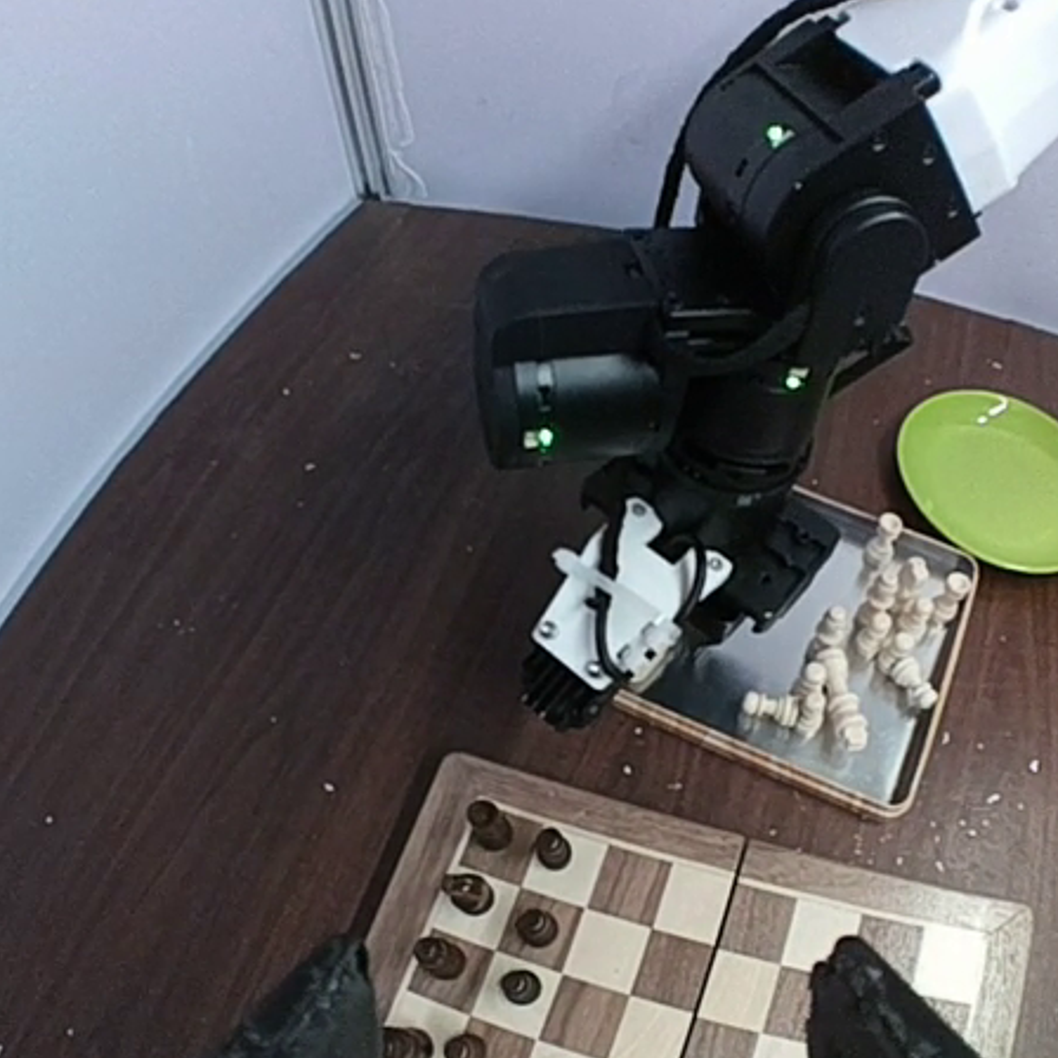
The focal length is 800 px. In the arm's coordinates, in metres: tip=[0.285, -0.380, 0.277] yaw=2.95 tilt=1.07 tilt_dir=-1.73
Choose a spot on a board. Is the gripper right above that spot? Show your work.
Board: at (671, 1004)
Spot straight below the gripper: (631, 1050)
Offset right in the image ≈ 0.017 m
Offset up in the image ≈ 0.019 m
Image right, in the arm's axes = (cos(yaw), sin(yaw)) = (cos(2.95), sin(2.95)) = (-0.982, 0.190)
Image up, in the arm's axes = (-sin(yaw), cos(yaw)) = (-0.190, -0.982)
Move = offset right * image right + offset up * image up = 0.017 * (-0.982, 0.190) + 0.019 * (-0.190, -0.982) = (-0.020, -0.015) m
New position = tip + move = (0.285, -0.380) + (-0.020, -0.015) = (0.265, -0.395) m
Length of the move = sqrt((-0.020)^2 + (-0.015)^2) = 0.025 m
Lined up (within 0.02 m)? 0.025 >= 0.02, so no
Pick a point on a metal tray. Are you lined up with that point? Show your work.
Metal tray: at (693, 700)
Spot straight below the gripper: (631, 1050)
Offset right in the image ≈ 0.034 m
Offset up in the image ≈ 0.173 m
Image right, in the arm's axes = (cos(yaw), sin(yaw)) = (cos(2.95), sin(2.95)) = (-0.982, 0.190)
Image up, in the arm's axes = (-sin(yaw), cos(yaw)) = (-0.190, -0.982)
Move = offset right * image right + offset up * image up = 0.034 * (-0.982, 0.190) + 0.173 * (-0.190, -0.982) = (-0.066, -0.163) m
New position = tip + move = (0.285, -0.380) + (-0.066, -0.163) = (0.219, -0.543) m
Length of the move = sqrt((-0.066)^2 + (-0.163)^2) = 0.176 m
Lined up (within 0.02 m)? 0.176 >= 0.02, so no
